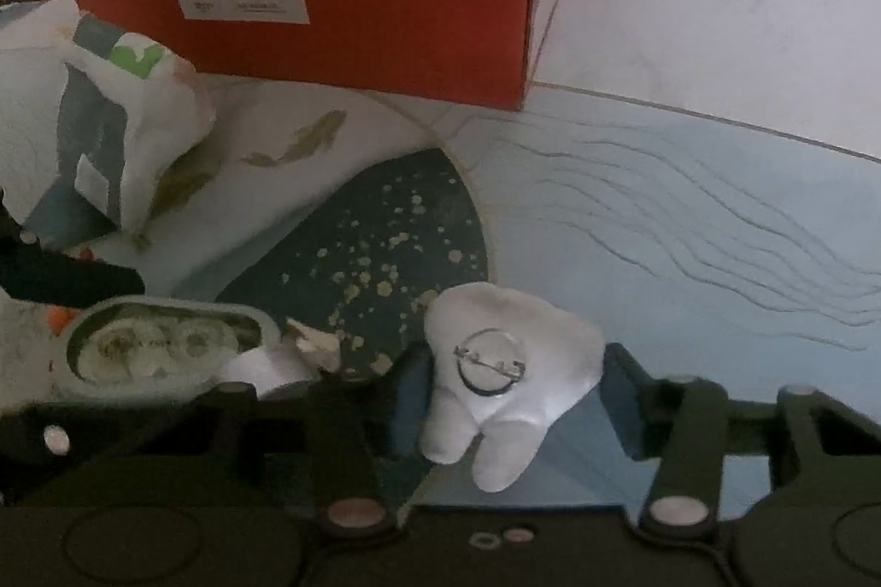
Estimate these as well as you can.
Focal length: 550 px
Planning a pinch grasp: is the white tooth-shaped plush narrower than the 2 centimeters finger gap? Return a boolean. False
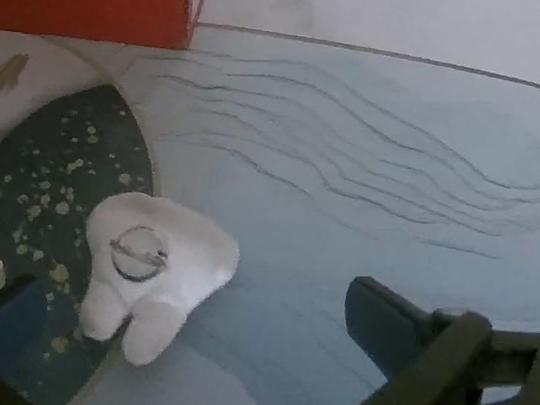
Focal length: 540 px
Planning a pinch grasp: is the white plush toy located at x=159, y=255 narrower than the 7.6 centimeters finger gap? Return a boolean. True
